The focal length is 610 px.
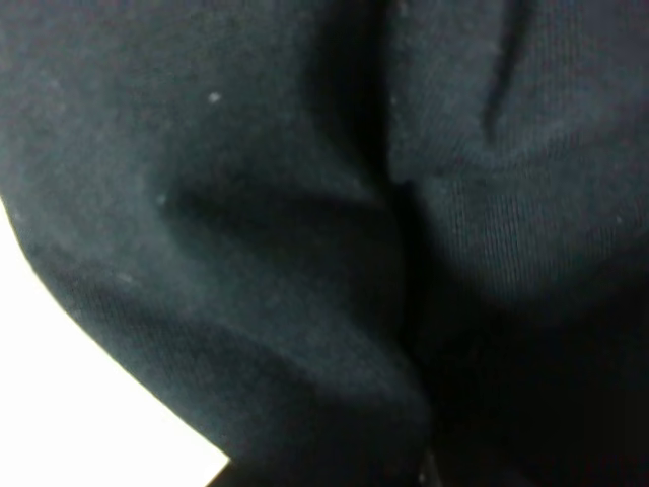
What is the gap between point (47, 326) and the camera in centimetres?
18.5

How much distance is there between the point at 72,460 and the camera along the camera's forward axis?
0.189 metres

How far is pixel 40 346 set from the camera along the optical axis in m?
0.186

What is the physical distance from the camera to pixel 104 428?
186mm

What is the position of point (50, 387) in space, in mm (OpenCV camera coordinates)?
(-83, 44, 188)

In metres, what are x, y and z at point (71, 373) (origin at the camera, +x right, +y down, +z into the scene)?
(-0.075, 0.040, 0.185)

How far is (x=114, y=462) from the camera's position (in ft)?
0.612

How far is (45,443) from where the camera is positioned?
0.191m

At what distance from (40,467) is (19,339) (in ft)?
0.133

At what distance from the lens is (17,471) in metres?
0.194

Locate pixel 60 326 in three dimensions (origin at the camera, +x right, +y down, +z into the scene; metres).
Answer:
(-0.078, 0.025, 0.184)

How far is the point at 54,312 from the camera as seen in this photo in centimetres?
18.4

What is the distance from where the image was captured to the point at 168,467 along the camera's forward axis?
183 mm
